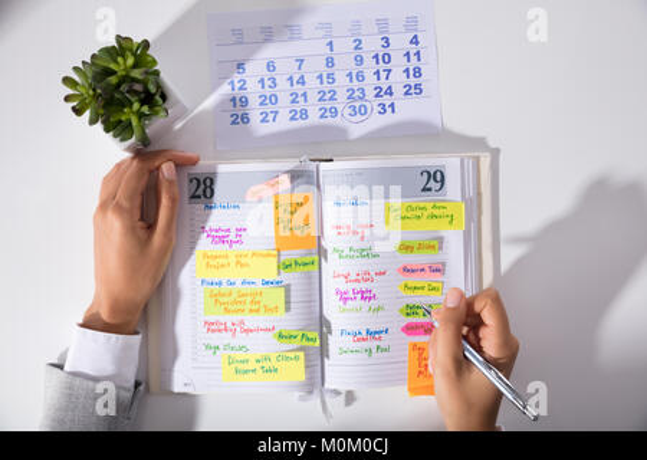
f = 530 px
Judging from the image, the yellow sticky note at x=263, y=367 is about 7.4 centimeters long.
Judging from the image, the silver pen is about 12.9 centimeters long.
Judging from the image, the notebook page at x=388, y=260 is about 21.5 centimeters long.
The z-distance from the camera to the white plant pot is 46.7 centimeters.
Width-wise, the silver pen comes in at 1.0 centimeters.
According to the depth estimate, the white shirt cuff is 46.4 centimeters from the camera.
